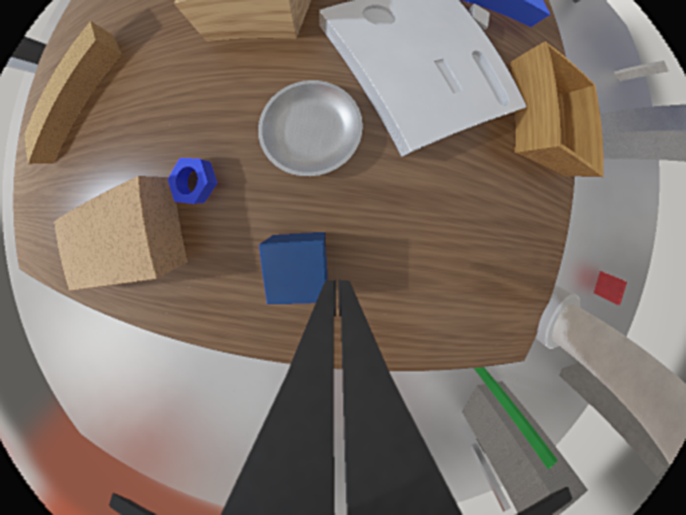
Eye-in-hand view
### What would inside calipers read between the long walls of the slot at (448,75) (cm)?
1.3

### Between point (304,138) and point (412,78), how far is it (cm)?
10.5

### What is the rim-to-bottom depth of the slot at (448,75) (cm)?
0.4

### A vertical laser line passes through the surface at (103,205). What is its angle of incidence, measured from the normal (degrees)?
0

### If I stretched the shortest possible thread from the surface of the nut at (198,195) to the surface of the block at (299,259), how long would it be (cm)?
7.1

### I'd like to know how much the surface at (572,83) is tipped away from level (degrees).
89

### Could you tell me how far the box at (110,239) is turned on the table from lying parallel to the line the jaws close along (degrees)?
7

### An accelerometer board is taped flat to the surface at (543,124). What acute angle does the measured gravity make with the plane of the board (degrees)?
0

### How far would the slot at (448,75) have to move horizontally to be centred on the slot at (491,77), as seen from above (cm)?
5.2

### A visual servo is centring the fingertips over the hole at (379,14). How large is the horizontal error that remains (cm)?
22.8

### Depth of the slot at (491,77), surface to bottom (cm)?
0.8

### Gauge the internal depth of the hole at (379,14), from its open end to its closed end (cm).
0.7

